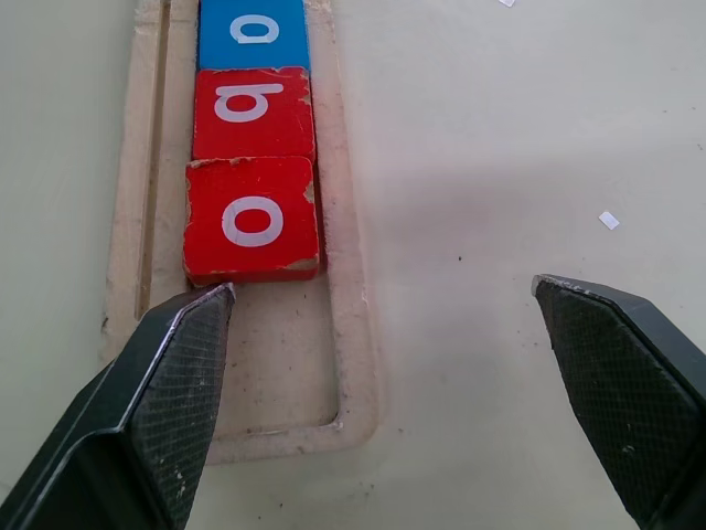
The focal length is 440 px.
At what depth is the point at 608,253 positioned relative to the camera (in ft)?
0.402

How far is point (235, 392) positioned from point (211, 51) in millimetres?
96

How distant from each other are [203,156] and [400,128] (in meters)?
0.060

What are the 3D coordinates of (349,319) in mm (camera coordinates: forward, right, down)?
(106, 1, 13)

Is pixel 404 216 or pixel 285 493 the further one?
pixel 404 216

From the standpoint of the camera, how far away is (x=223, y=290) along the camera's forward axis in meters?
0.099

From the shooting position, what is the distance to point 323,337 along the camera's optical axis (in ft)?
0.341

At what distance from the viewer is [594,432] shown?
0.078 m

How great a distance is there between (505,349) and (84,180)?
0.392ft

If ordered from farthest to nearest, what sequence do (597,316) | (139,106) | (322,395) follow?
(139,106) > (322,395) > (597,316)

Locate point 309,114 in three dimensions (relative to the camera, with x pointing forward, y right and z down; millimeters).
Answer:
(119, -10, -41)

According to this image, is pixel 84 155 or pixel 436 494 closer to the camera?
pixel 436 494

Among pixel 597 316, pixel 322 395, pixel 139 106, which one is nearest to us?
pixel 597 316

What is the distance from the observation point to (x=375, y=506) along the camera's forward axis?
0.093m

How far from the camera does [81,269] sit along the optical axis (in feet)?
0.352

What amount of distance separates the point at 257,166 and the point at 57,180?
0.056 metres

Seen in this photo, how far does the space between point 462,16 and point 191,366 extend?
5.92 inches

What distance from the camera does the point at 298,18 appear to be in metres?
0.135

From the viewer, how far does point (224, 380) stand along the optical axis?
0.098 m

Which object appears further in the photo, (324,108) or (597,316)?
(324,108)

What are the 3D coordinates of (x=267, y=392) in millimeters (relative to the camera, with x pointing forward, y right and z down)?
(98, -18, 29)

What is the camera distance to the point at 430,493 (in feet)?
0.311
